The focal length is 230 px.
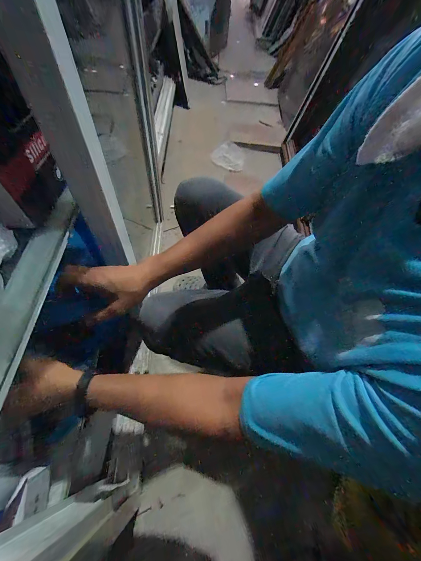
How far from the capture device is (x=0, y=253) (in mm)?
315

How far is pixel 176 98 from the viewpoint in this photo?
2.114 metres

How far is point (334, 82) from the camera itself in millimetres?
1328

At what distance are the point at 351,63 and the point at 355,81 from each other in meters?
0.121

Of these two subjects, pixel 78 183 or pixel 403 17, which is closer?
pixel 78 183

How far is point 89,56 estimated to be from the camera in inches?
28.06

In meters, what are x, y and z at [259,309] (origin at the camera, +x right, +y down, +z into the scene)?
(0.102, 0.060, 0.480)

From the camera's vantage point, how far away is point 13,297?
0.990ft

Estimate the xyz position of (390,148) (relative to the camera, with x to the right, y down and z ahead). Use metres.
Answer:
(0.151, -0.111, 0.196)

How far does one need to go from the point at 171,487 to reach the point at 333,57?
1.993m

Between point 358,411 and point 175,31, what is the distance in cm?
282.6

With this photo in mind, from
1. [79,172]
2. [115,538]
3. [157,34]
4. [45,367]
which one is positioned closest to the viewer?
[45,367]

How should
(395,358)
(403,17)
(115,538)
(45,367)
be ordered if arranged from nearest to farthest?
(395,358) < (45,367) < (115,538) < (403,17)

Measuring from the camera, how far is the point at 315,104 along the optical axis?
1.424 meters

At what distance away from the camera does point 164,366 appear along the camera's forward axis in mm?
748

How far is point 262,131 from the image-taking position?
5.747 ft

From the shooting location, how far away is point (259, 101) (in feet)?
7.677

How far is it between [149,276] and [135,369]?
457 mm

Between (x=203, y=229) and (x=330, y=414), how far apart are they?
0.320 m

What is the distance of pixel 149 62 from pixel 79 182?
6.136 feet

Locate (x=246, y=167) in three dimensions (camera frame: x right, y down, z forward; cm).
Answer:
(24.4, -76.7, 157.5)

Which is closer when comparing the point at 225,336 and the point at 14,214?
the point at 14,214
